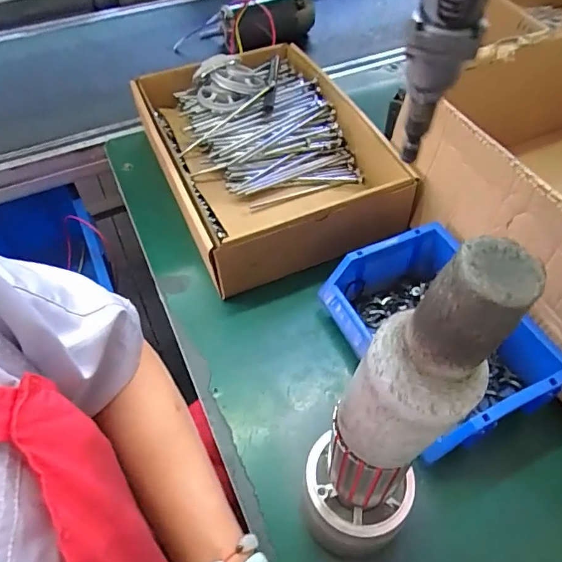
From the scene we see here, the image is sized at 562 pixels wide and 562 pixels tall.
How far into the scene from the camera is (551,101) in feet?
2.396

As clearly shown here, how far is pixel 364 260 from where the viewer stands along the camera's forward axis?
0.523 meters

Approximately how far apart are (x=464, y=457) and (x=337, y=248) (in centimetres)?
27.6

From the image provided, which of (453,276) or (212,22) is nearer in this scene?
(453,276)

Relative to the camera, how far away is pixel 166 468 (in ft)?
1.042

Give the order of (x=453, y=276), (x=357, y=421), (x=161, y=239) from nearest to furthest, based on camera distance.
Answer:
(x=453, y=276) → (x=357, y=421) → (x=161, y=239)

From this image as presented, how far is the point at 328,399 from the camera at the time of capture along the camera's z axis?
48.9 centimetres

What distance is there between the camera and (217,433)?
465 millimetres

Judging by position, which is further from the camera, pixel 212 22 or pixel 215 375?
pixel 212 22

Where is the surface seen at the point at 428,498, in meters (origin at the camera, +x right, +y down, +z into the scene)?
(0.137, 0.203, 0.439)

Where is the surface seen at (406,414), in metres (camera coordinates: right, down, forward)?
(0.053, 0.057, 0.200)

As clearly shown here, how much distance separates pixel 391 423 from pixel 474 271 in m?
0.093

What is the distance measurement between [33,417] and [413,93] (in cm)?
29.6

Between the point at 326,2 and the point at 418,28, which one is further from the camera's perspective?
the point at 326,2

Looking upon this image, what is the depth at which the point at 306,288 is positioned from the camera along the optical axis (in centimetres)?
57.3

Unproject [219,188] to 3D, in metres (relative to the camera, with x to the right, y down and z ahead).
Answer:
(-0.082, -0.123, 0.619)

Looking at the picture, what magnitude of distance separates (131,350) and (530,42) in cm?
60.5

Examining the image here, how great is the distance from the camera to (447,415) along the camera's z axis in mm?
194

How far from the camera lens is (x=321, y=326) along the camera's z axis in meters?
0.541

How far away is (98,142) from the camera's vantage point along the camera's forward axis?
76.1 cm

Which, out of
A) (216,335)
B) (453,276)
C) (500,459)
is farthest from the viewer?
(216,335)

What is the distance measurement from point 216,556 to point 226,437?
167 millimetres

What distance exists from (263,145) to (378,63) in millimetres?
395
